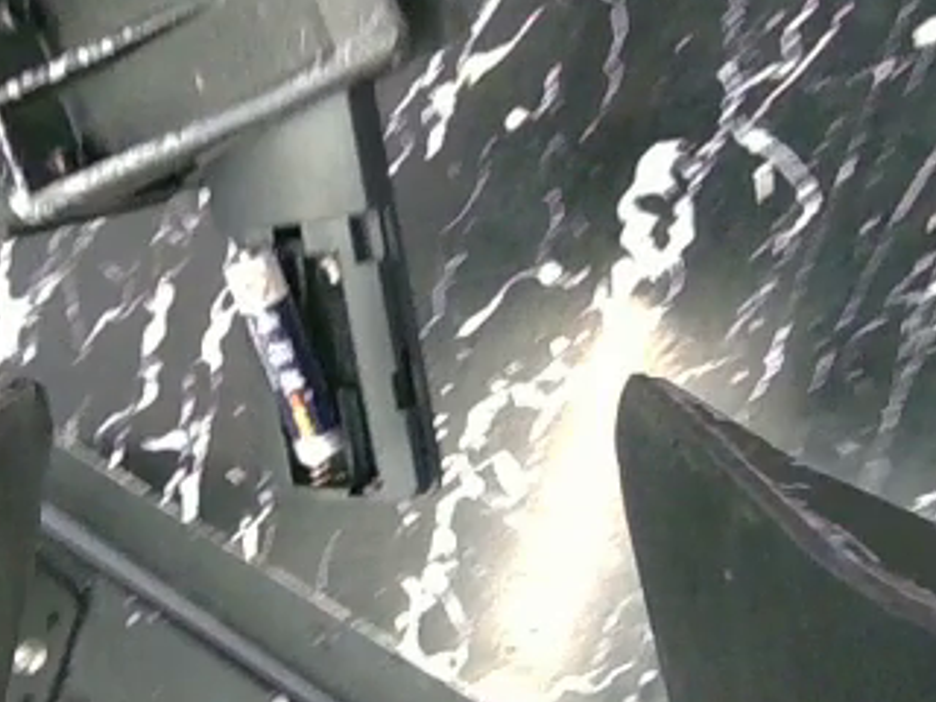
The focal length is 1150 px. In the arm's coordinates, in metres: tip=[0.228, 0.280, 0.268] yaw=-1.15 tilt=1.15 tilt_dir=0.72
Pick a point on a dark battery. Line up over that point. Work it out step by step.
Dark battery: pixel (258, 285)
Going straight down, the gripper lands at: (793, 447)
Gap right in the picture ≈ -0.046 m
Gap up in the picture ≈ 0.027 m
Picture right, in the arm's axes = (cos(yaw), sin(yaw)) = (cos(-1.15), sin(-1.15)) = (0.408, -0.913)
Picture up, in the arm's axes = (-sin(yaw), cos(yaw)) = (0.913, 0.408)
Move = gap right · picture right + gap up · picture up = -0.046 · (0.408, -0.913) + 0.027 · (0.913, 0.408) = (0.006, 0.053) m
Target = tip + move = (0.228, 0.280) + (0.006, 0.053) = (0.234, 0.333) m
Length of the move = √(0.006² + 0.053²) = 0.053 m
Lined up before moving (within 0.02 m)? 0.053 ≥ 0.02, so no
